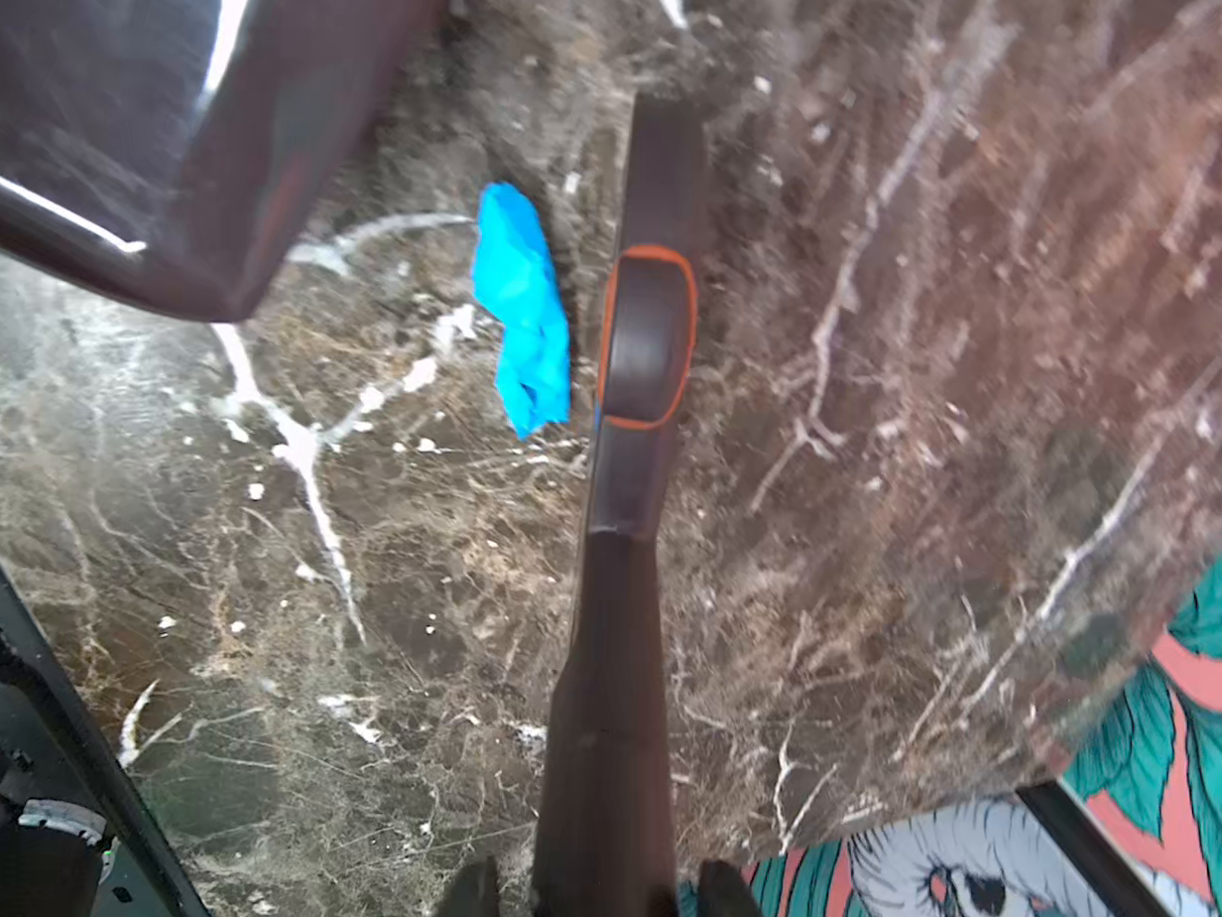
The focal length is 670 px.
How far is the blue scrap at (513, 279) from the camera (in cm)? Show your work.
Physical span ~ 8.5 cm
Endpoints: (492, 184), (547, 423)
Apparent span = sqrt((547 - 492)**2 + (423 - 184)**2) = 245 px
Depth = focal length * physical span / apparent span = 670 * 8.5 / 245 = 23.2 cm
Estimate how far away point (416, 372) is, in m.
0.249
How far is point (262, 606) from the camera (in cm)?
28.7
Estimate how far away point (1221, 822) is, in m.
0.546
